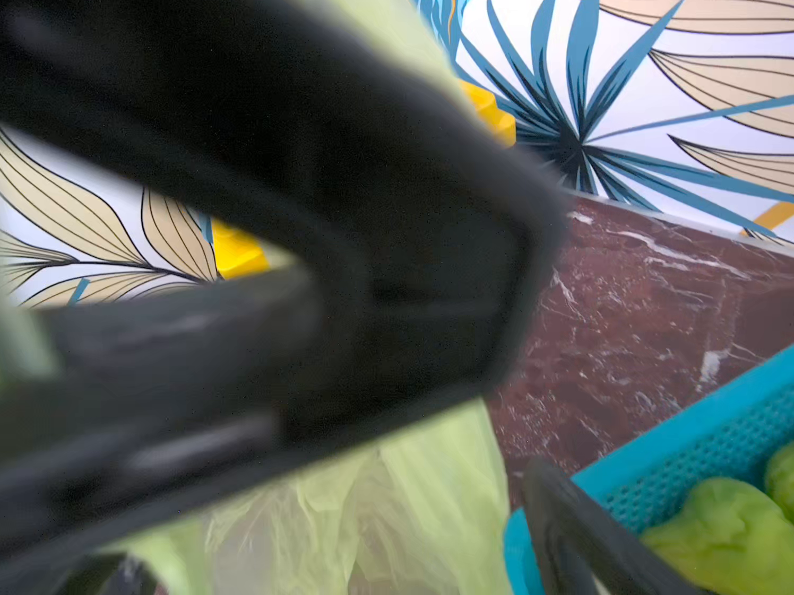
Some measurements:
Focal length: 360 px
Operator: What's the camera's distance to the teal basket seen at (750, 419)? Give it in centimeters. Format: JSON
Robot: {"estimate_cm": 22.9}
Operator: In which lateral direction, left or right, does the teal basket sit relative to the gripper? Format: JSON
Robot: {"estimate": "right"}
